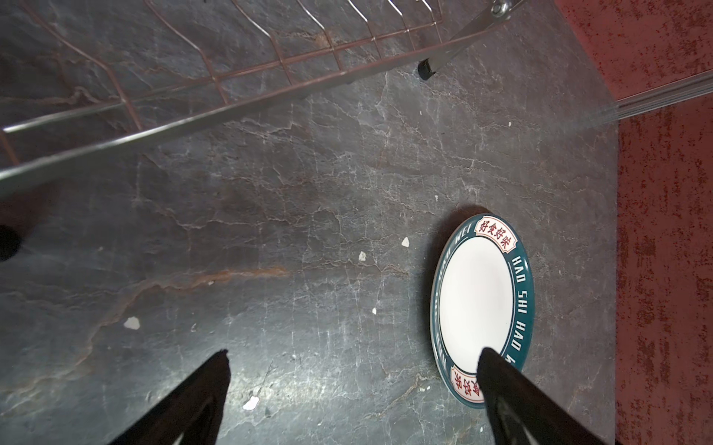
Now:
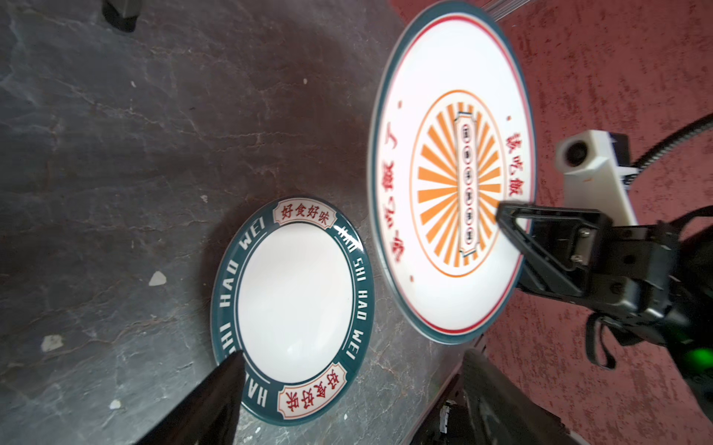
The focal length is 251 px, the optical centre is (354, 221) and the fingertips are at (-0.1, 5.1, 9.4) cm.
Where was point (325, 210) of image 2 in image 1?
[509, 236]
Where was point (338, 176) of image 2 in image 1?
[518, 210]
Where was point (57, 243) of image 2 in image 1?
[375, 200]
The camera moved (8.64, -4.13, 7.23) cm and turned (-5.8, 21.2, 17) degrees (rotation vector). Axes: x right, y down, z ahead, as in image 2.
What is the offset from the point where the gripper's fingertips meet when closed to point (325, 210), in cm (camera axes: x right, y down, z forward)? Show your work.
Match in image 1: (509, 236)
Lens distortion: small
With the camera's turn undone = (509, 236) rotated by (5.8, -21.2, -17) degrees = (397, 183)
Parallax in x = 397 - 325 = 72 px
Pixels from centre = 397 - 354 = 43 px
Depth = (focal length * move right - pixels from centre * move ahead) / parallax = (251 * 8.64 - 43 * 7.23) / 72 = (2168.64 - 310.89) / 72 = 1857.75 / 72 = 25.8 cm
Right of the camera ~ -2.9 cm
Down from the camera ~ -1.0 cm
Offset = (right, down, depth) - fingertips = (-2.9, -1.0, 25.8) - (-0.1, 5.1, 9.4) = (-2.8, -6.1, 16.4) cm
Between the fingers? no
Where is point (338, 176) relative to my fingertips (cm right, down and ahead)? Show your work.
Match in image 1: (518, 210)
Lens distortion: small
With the camera's turn undone = (518, 210) rotated by (5.8, -21.2, -17) degrees = (398, 159)
Parallax in x = 398 - 338 = 60 px
Pixels from centre = 398 - 354 = 44 px
Depth = (focal length * move right - pixels from centre * move ahead) / parallax = (251 * 8.64 - 44 * 7.23) / 60 = (2168.64 - 318.12) / 60 = 1850.52 / 60 = 30.8 cm
Right of the camera ~ -1.9 cm
Down from the camera ~ -5.1 cm
Offset = (right, down, depth) - fingertips = (-1.9, -5.1, 30.8) - (-0.1, 5.1, 9.4) = (-1.8, -10.2, 21.4) cm
Between the fingers? no
